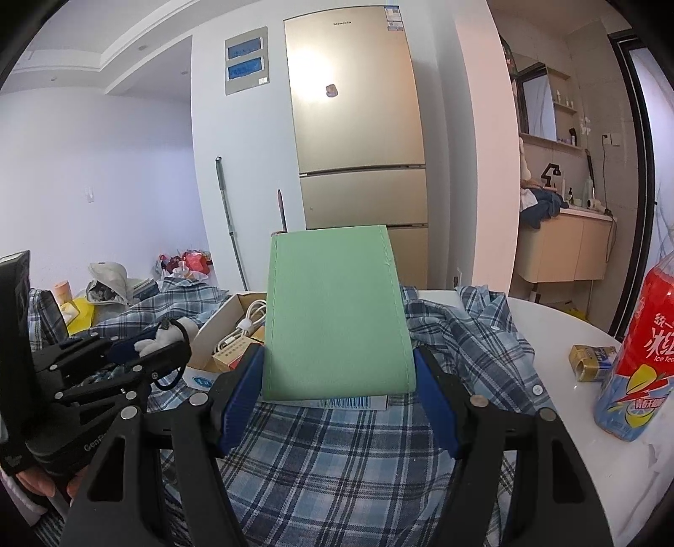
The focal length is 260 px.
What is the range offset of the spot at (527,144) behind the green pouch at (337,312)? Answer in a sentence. I'd say 1001 mm.
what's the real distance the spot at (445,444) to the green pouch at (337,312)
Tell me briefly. Close to 78 mm.
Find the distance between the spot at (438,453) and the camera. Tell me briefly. About 169 mm.
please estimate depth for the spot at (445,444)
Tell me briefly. Roughly 65 mm.
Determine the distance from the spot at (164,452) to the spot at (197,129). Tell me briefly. Roughly 1949 mm in a straight line.
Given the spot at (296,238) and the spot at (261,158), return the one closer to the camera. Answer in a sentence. That's the spot at (296,238).
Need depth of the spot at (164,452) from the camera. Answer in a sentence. That's 168 mm.
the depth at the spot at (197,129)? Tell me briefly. Depth: 1419 mm.
